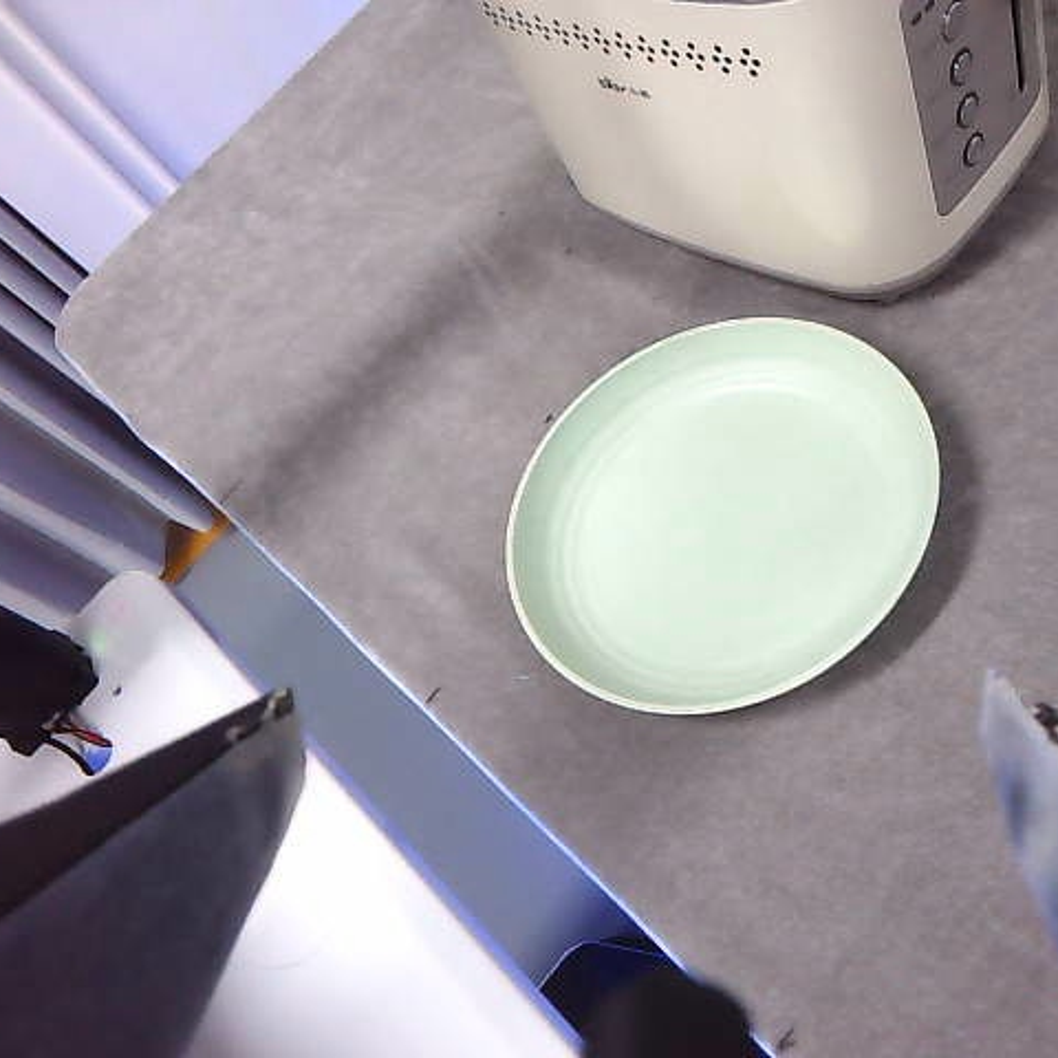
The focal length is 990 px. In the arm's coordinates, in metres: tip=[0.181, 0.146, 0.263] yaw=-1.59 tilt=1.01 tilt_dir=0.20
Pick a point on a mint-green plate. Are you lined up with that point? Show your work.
Mint-green plate: at (719, 523)
Going straight down, the gripper lands at: (893, 1018)
Gap right in the image ≈ -0.050 m
Gap up in the image ≈ 0.203 m
Image right, in the arm's axes = (cos(yaw), sin(yaw)) = (cos(-1.59), sin(-1.59)) = (-0.019, -1.000)
Image up, in the arm's axes = (-sin(yaw), cos(yaw)) = (1.000, -0.019)
Move = gap right × image right + gap up × image up = -0.050 × (-0.019, -1.000) + 0.203 × (1.000, -0.019) = (0.204, 0.046) m
Target = tip + move = (0.181, 0.146) + (0.204, 0.046) = (0.385, 0.192) m
Distance to move = √(0.204² + 0.046²) = 0.209 m
Lined up (within 0.02 m)? 0.209 ≥ 0.02, so no
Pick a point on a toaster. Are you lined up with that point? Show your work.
Toaster: at (823, 144)
Going straight down, the gripper lands at: (893, 1018)
Gap right in the image ≈ 0.026 m (as if seen from straight overhead; perspective puts the point's pixel left of the landing spot)
Gap up in the image ≈ 0.297 m
Image right, in the arm's axes = (cos(yaw), sin(yaw)) = (cos(-1.59), sin(-1.59)) = (-0.019, -1.000)
Image up, in the arm's axes = (-sin(yaw), cos(yaw)) = (1.000, -0.019)
Move = gap right × image right + gap up × image up = 0.026 × (-0.019, -1.000) + 0.297 × (1.000, -0.019) = (0.297, -0.032) m
Target = tip + move = (0.181, 0.146) + (0.297, -0.032) = (0.478, 0.114) m
Distance to move = √(0.297² + (-0.032)²) = 0.299 m
Lined up (within 0.02 m)? 0.299 ≥ 0.02, so no
